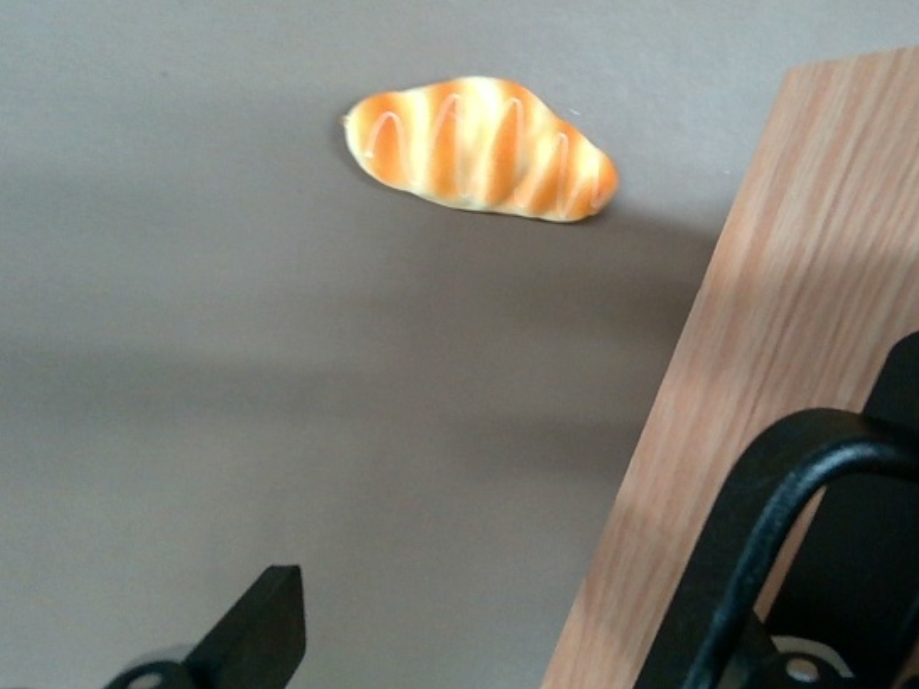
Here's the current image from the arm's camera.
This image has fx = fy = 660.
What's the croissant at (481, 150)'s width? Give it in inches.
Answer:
Somewhere near 2.4 in.
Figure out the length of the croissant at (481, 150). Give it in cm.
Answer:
I'd put the croissant at (481, 150) at 13.1 cm.
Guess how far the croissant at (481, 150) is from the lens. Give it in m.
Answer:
0.298 m or so.
